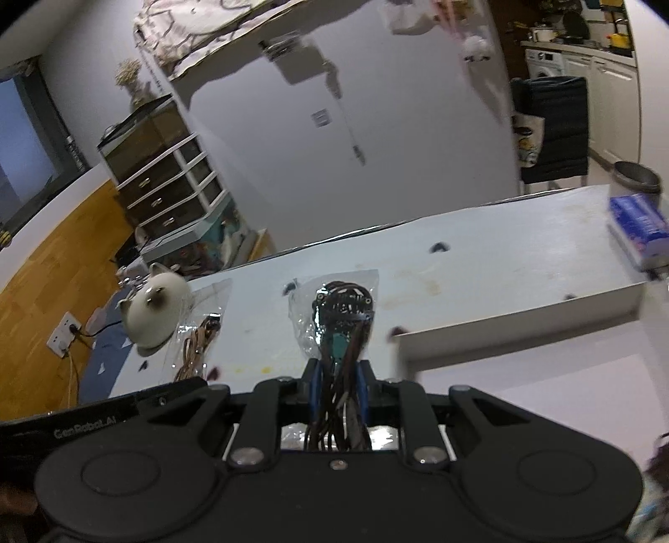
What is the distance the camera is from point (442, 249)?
479 mm

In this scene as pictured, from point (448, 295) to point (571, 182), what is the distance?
1.24 m

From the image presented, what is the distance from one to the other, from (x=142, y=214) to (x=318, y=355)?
1.23 metres

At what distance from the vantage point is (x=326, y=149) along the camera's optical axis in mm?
1075

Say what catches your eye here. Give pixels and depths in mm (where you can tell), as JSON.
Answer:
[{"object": "blue tissue pack", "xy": [638, 230]}, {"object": "white table", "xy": [481, 259], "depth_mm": 431}, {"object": "brown bag", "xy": [199, 334]}]

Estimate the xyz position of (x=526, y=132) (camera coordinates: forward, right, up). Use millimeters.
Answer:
(951, 730, 623)

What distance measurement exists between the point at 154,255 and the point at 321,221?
2.325 ft

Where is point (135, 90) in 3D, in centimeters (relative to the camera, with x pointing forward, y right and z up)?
(78.5, -76.6, 74.6)

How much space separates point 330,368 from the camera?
13.1cm

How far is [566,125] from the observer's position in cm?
88.5

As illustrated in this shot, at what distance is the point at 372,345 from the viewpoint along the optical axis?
39.7cm

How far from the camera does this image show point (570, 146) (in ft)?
3.10

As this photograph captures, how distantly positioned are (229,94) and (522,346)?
1173 millimetres

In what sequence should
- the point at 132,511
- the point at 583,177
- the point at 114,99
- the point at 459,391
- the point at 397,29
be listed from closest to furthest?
the point at 132,511, the point at 459,391, the point at 397,29, the point at 114,99, the point at 583,177

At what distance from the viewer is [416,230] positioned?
537mm

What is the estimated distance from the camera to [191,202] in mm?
1006

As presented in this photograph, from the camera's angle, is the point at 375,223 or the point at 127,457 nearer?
the point at 127,457

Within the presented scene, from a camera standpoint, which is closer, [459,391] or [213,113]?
[459,391]
